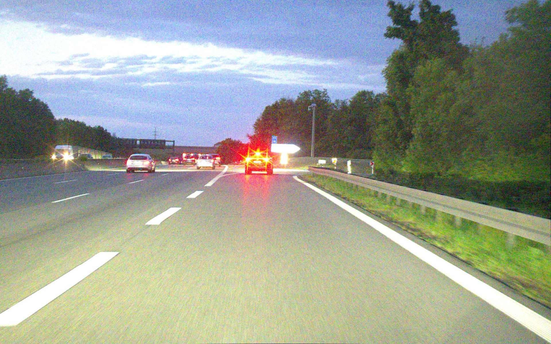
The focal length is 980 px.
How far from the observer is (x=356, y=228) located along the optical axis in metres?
19.3

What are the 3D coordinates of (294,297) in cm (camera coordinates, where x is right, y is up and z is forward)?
(22, -133, 1014)

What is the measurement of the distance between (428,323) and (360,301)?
145cm

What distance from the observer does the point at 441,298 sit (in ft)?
33.4

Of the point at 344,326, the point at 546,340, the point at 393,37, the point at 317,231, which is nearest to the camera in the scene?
the point at 546,340

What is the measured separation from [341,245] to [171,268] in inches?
153

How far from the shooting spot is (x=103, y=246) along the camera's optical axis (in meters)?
15.6

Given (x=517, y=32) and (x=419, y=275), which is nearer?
(x=419, y=275)

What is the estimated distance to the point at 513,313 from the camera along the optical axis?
9185 mm

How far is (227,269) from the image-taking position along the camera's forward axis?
499 inches

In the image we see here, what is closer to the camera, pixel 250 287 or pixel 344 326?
pixel 344 326

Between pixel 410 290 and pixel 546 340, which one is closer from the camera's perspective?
pixel 546 340

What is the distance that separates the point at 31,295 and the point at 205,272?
8.75 feet

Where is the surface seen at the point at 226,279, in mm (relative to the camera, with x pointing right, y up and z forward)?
(-558, -1312, 11729)

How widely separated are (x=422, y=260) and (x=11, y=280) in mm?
5558

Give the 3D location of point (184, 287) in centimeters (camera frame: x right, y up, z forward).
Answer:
(-98, -131, 1085)

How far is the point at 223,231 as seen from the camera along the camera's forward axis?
1832cm

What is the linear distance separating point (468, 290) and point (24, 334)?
488cm

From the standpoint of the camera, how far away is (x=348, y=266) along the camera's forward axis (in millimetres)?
13069

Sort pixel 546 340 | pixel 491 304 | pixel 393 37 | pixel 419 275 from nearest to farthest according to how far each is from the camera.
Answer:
1. pixel 546 340
2. pixel 491 304
3. pixel 419 275
4. pixel 393 37

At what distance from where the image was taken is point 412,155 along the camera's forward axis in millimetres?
43264

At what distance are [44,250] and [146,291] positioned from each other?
15.9 ft

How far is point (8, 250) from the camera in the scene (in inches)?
587
